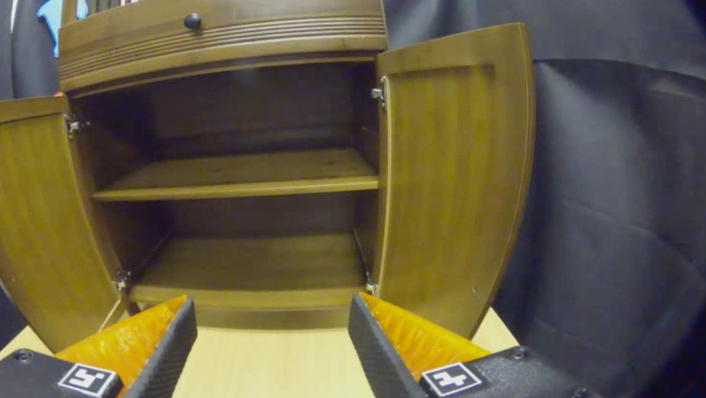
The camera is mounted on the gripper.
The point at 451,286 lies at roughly 362mm from the camera.
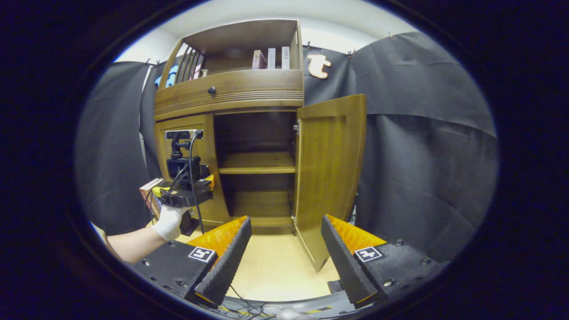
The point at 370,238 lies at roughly 85mm from the camera.
